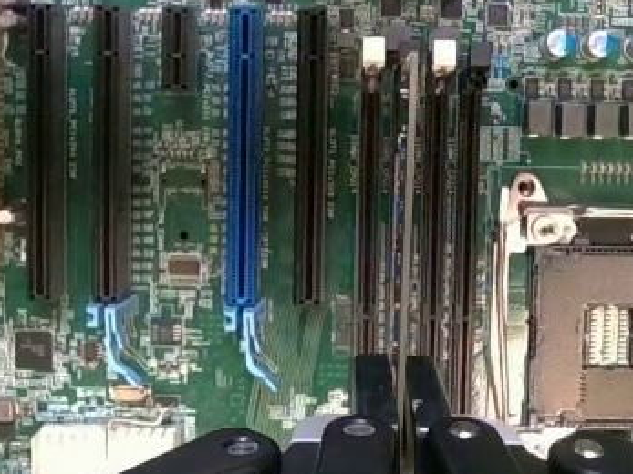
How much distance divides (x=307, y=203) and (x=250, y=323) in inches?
1.58

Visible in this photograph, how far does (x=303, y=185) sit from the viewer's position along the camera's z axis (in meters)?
0.22

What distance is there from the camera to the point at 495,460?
0.340 feet

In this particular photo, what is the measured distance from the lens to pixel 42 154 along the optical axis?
0.719 ft

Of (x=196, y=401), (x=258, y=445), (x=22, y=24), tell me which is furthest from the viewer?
(x=196, y=401)

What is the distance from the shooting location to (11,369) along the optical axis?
0.24 m

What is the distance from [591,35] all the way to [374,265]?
97 mm

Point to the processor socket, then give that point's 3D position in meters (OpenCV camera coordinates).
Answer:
(610, 321), at (0.094, 0.027, 0.229)

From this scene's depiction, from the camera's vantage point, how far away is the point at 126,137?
22.3 cm

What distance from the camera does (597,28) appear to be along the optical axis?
21.8cm

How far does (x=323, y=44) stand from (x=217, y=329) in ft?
0.31

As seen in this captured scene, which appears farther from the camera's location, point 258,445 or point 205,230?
point 205,230

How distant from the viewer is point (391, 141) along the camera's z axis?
0.22 metres

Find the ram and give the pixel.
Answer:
[404, 276]

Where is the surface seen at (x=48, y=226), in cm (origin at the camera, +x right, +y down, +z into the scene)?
(-8.1, -0.3, 22.1)

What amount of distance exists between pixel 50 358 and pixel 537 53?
18.2 cm

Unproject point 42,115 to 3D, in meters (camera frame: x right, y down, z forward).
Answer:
(-0.083, -0.037, 0.217)

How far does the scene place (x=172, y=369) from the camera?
0.23 metres

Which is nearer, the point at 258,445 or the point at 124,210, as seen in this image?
the point at 258,445
